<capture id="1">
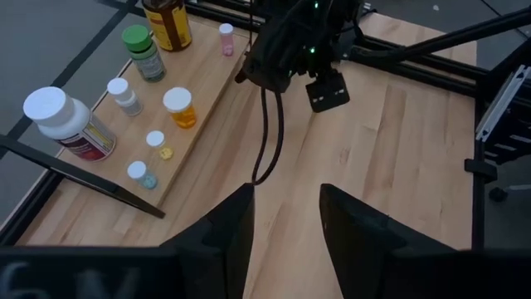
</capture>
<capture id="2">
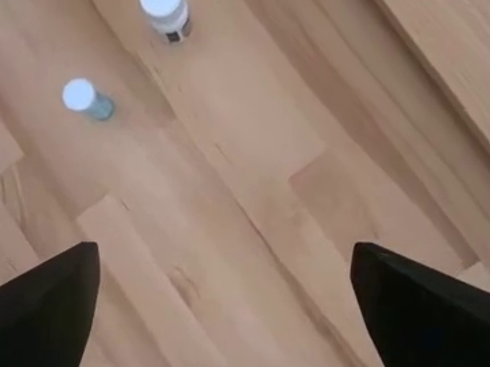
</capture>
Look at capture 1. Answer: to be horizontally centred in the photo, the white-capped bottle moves right.
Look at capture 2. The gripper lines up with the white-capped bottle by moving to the left.
